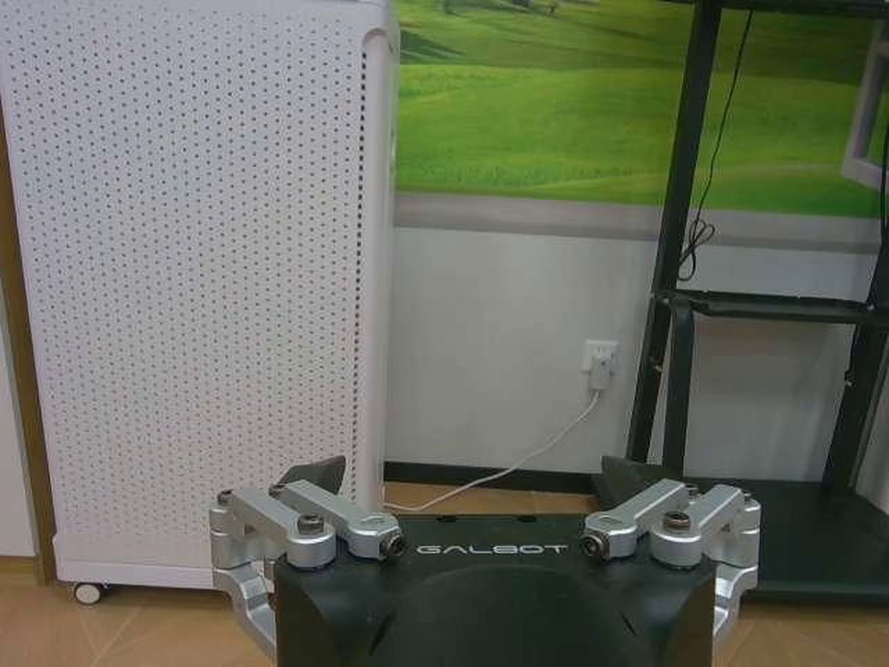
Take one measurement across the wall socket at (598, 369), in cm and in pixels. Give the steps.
Real size ≈ 12.5 cm
Opposite edges: (597, 390), (601, 341)
Apparent size = √((601 - 597)² + (390 - 341)²) = 49 px
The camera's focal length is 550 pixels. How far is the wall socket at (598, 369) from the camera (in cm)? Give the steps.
Depth = focal length · real size / apparent size = 550 · 12.5 / 49 = 140.3 cm
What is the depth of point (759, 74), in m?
1.238
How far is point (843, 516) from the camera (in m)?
1.295
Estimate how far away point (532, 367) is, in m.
1.430
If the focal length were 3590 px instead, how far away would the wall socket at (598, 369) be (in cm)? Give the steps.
Depth = focal length · real size / apparent size = 3590 · 12.5 / 49 = 915.8 cm
